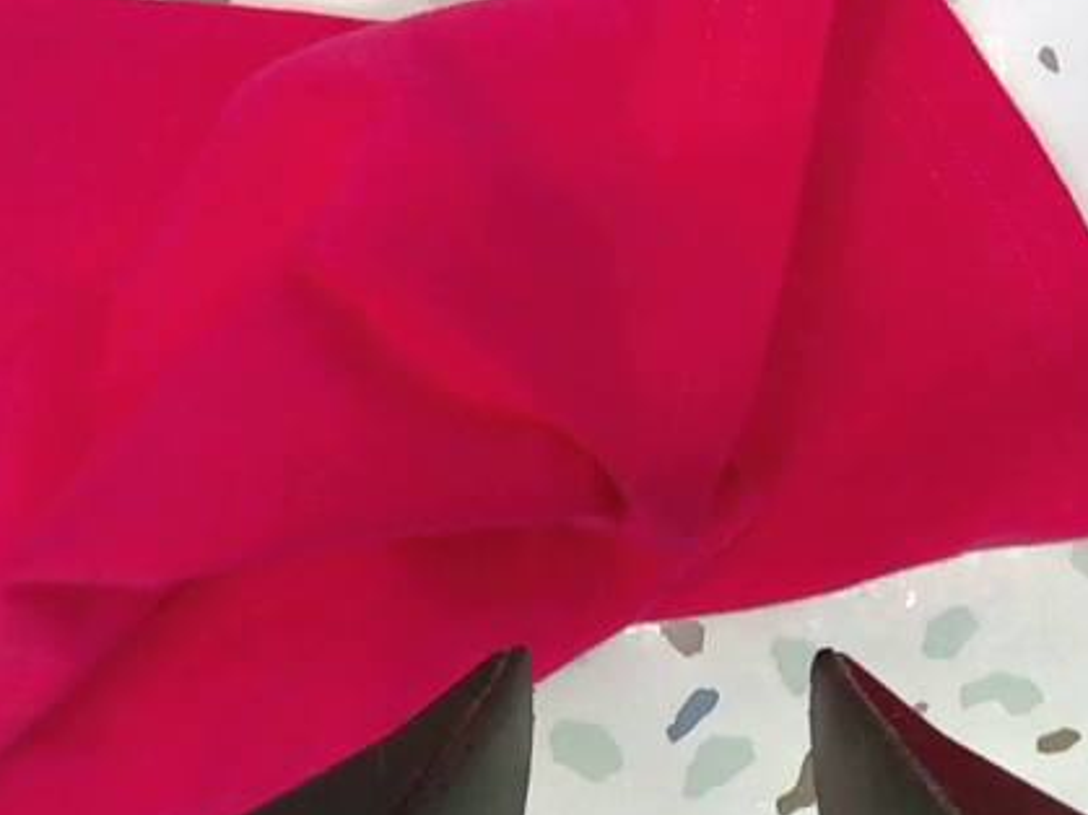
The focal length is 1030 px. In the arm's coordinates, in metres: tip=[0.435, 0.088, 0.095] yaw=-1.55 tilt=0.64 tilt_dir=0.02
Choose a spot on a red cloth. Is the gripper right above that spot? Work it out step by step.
Red cloth: at (297, 362)
Spot straight below the gripper: (672, 559)
Gap right in the picture ≈ -0.069 m
Gap up in the picture ≈ 0.042 m
Picture right, in the arm's axes = (cos(yaw), sin(yaw)) = (cos(-1.55), sin(-1.55)) = (0.021, -1.000)
Picture up, in the arm's axes = (-sin(yaw), cos(yaw)) = (1.000, 0.021)
Move = gap right * picture right + gap up * picture up = -0.069 * (0.021, -1.000) + 0.042 * (1.000, 0.021) = (0.041, 0.070) m
Target = tip + move = (0.435, 0.088) + (0.041, 0.070) = (0.476, 0.158) m
Length of the move = sqrt(0.041^2 + 0.070^2) = 0.081 m
Lined up (within 0.02 m)? 0.081 >= 0.02, so no
